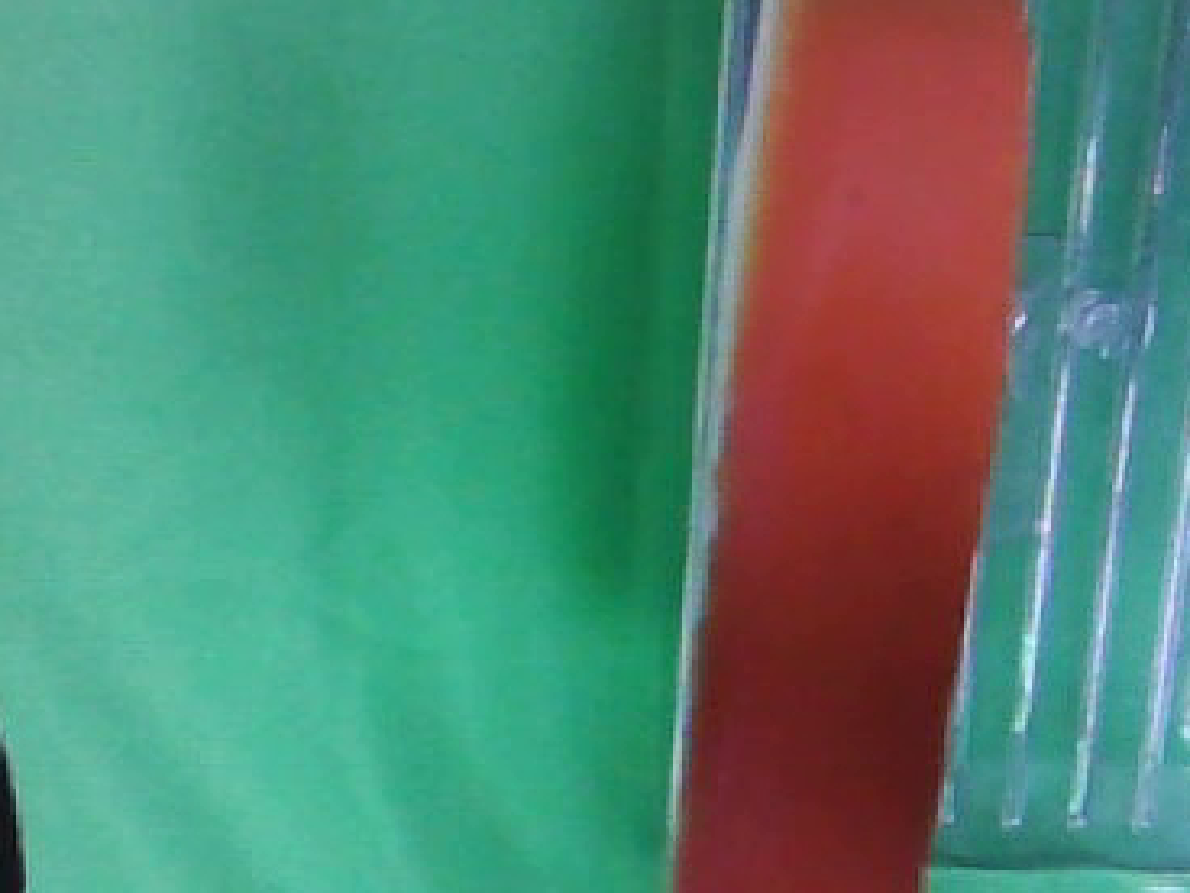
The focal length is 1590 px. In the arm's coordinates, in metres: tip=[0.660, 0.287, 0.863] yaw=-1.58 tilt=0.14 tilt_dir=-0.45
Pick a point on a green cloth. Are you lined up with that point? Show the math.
Green cloth: pixel (173, 88)
Going straight down, the gripper lands at: (655, 779)
Error right in the image ≈ -0.061 m
Error up in the image ≈ 0.044 m
Image right, in the arm's axes = (cos(yaw), sin(yaw)) = (cos(-1.58), sin(-1.58)) = (-0.009, -1.000)
Image up, in the arm's axes = (-sin(yaw), cos(yaw)) = (1.000, -0.009)
Move = error right × image right + error up × image up = -0.061 × (-0.009, -1.000) + 0.044 × (1.000, -0.009) = (0.045, 0.061) m
New position = tip + move = (0.660, 0.287) + (0.045, 0.061) = (0.705, 0.348) m
Distance to move = √(0.045² + 0.061²) = 0.076 m
Lined up (within 0.02 m)? 0.076 ≥ 0.02, so no
